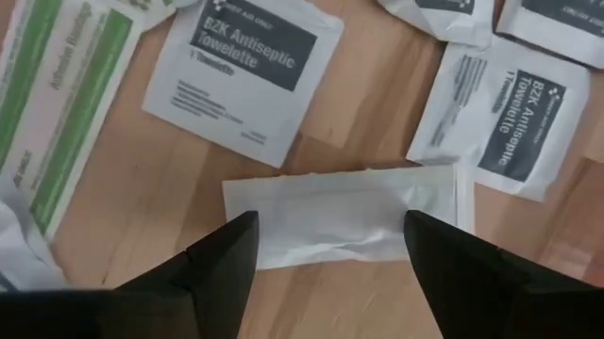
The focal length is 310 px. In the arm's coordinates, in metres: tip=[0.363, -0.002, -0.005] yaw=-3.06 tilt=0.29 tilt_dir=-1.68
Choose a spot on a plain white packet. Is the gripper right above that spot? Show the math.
Plain white packet: pixel (341, 216)
Where the gripper would land: (335, 219)
Gap right in the picture: about 0.003 m
Gap up in the picture: about 0.002 m
Picture right, in the arm's axes = (cos(yaw), sin(yaw)) = (cos(-3.06), sin(-3.06)) = (-0.997, -0.082)
Picture up, in the arm's axes = (-sin(yaw), cos(yaw)) = (0.082, -0.997)
Move = gap right * picture right + gap up * picture up = 0.003 * (-0.997, -0.082) + 0.002 * (0.082, -0.997) = (-0.003, -0.002) m
Goal = tip + move = (0.363, -0.002) + (-0.003, -0.002) = (0.360, -0.004) m
Distance to move = sqrt((-0.003)^2 + (-0.002)^2) = 0.004 m
Lined up (within 0.02 m)? 0.004 < 0.02, so yes
